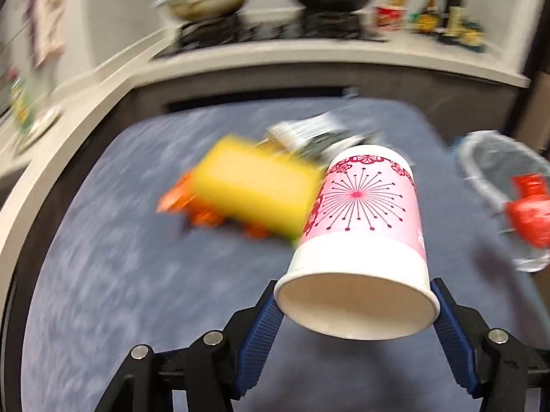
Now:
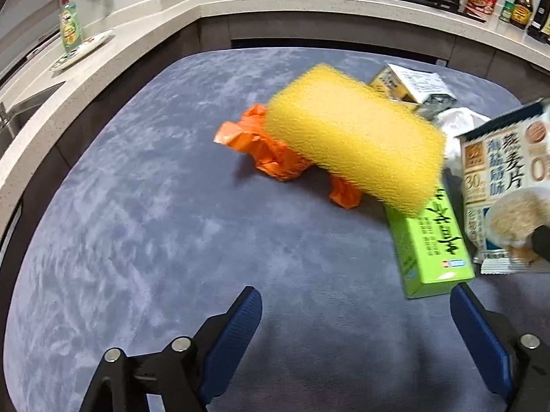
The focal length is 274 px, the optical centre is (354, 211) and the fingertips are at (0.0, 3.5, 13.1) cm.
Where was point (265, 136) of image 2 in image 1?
[196, 195]
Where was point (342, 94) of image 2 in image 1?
[239, 158]
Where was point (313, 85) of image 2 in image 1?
[219, 156]
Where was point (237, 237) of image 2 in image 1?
[189, 273]
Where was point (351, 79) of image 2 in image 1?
[246, 144]
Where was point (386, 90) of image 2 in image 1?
[275, 144]
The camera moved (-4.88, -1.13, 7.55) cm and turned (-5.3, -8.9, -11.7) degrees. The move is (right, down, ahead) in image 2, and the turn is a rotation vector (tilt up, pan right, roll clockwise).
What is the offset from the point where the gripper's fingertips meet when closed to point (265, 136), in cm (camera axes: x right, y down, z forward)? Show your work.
Match in image 1: (196, 195)
Lens distortion: too large to triangulate
Estimated depth ≈ 19.9 cm
Right of the camera ≈ -6.9 cm
Down from the camera ≈ -5.8 cm
From the fingertips = (right, down, depth) - fingertips = (-6.9, -5.8, 19.9) - (0.0, 3.5, 13.1) = (-6.9, -9.3, 6.8) cm
Between the fingers? no
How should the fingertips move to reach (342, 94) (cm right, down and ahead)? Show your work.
Match in image 1: (239, 158)
Lens distortion: too large to triangulate
Estimated depth ≈ 17.9 cm
Right of the camera ≈ -0.8 cm
Down from the camera ≈ -8.2 cm
From the fingertips = (right, down, depth) - fingertips = (-0.8, -8.2, 17.9) - (0.0, 3.5, 13.1) = (-0.8, -11.7, 4.8) cm
Between the fingers? no
